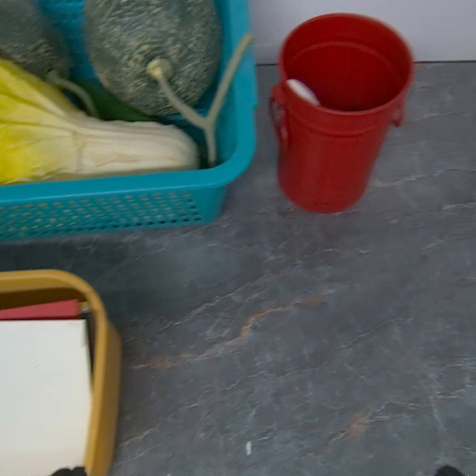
### Can you estimate how wide the red bucket actually is?
Probably around 88 millimetres.

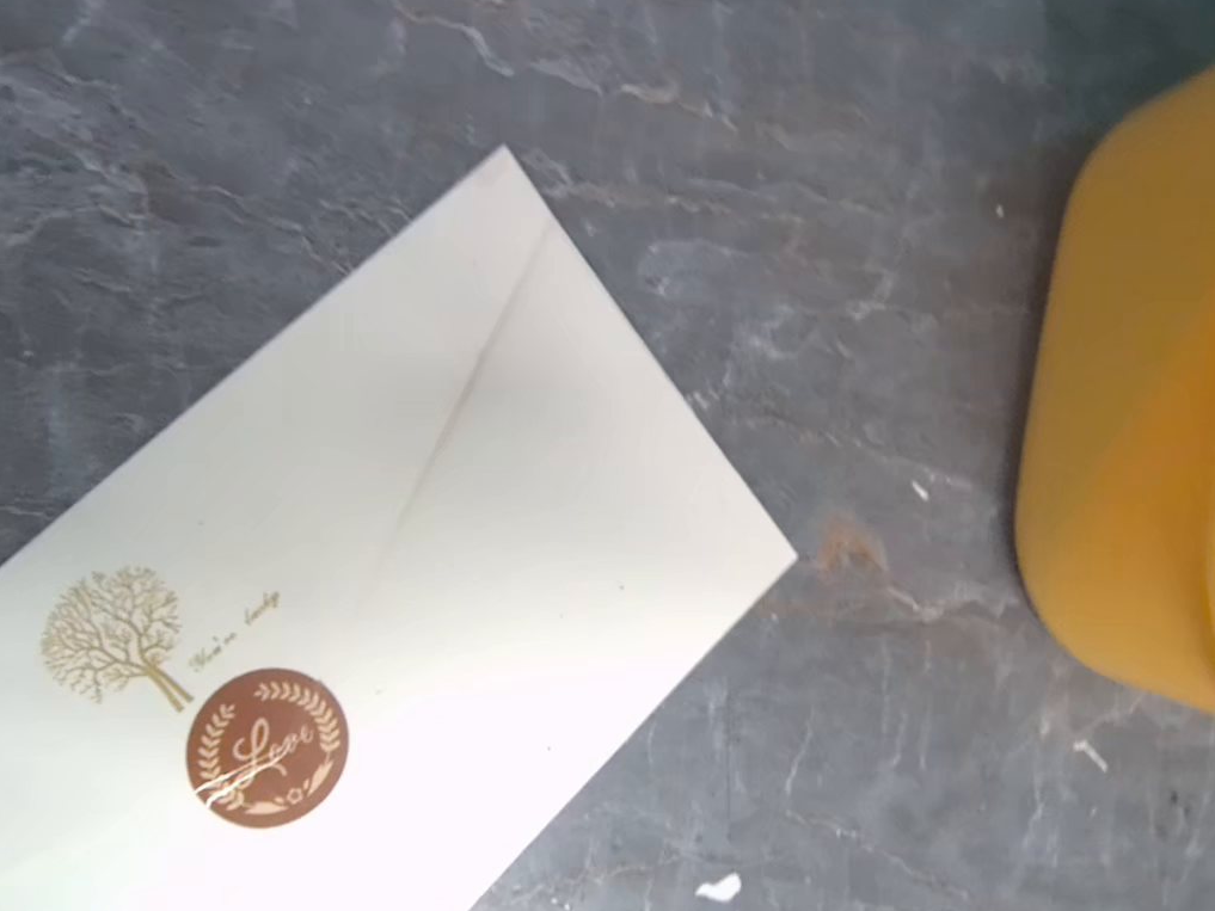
### Can you estimate how wide the round brown seal at 272,725 actually is?
Probably around 30 millimetres.

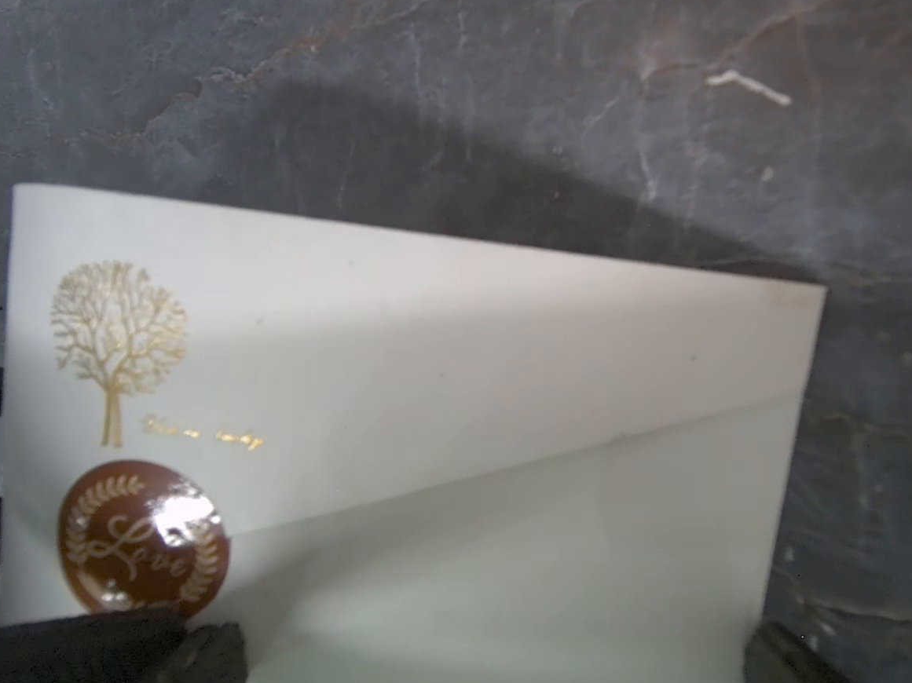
### Can you estimate how wide the brown round seal actually is?
Probably around 30 millimetres.

